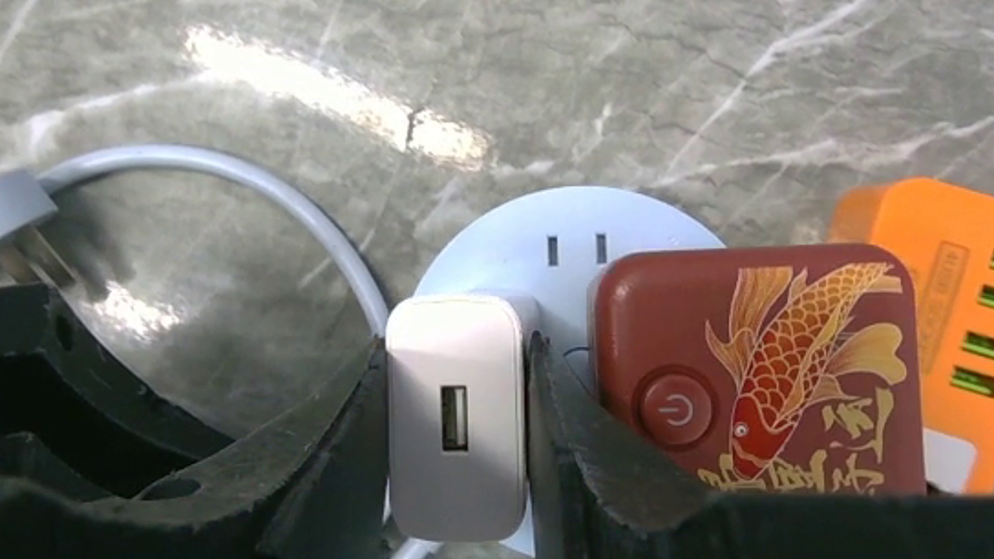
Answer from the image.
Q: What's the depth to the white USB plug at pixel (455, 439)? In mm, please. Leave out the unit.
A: 140
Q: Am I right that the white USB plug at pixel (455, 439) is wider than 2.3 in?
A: No.
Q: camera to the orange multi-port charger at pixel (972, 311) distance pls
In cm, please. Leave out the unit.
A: 17.1
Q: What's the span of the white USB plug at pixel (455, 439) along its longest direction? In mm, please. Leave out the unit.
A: 48
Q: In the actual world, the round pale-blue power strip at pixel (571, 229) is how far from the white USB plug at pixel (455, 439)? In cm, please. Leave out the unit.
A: 6.9
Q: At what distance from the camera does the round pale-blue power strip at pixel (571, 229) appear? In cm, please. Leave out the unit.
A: 18.5
